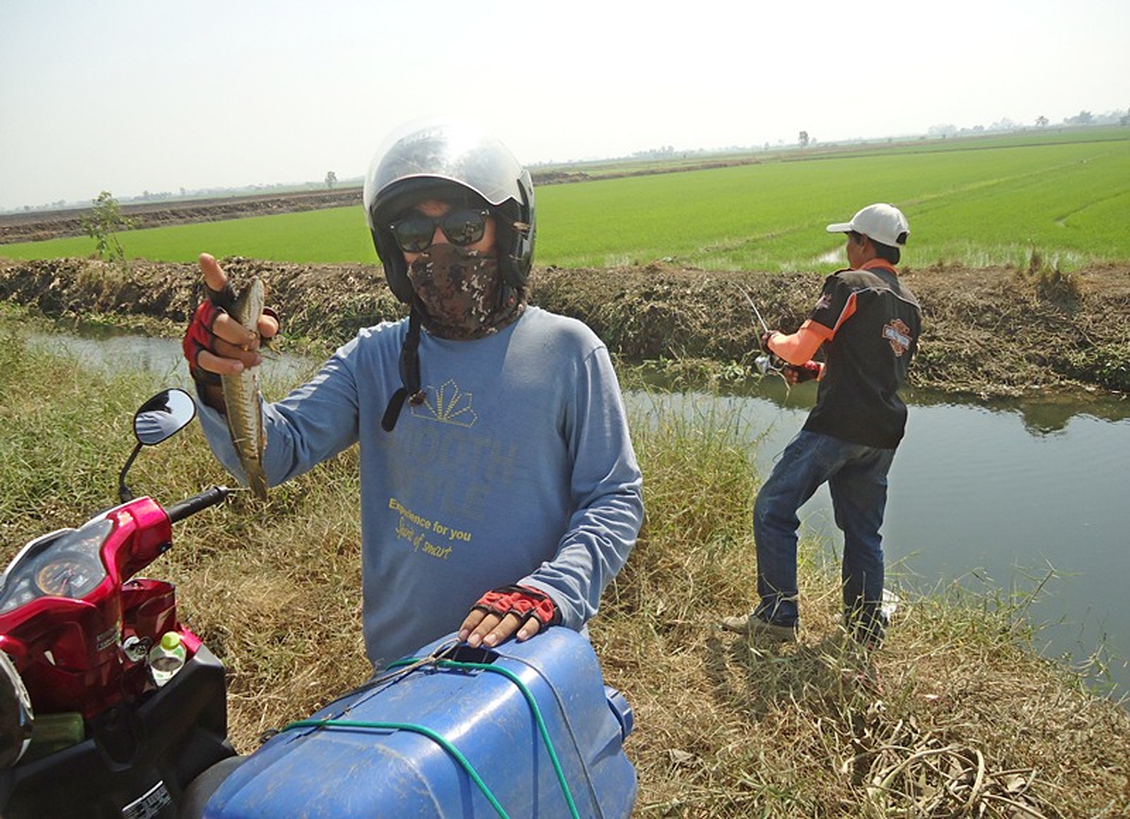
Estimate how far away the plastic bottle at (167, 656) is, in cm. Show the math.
Edges: (182, 637), (151, 676)
Physical size: about 10.9 cm
Apparent size = sqrt((182 - 151)^2 + (676 - 637)^2) = 50 px
Focal length: about 750 px
Depth = focal length * physical size / apparent size = 750 * 10.9 / 50 = 163.5 cm
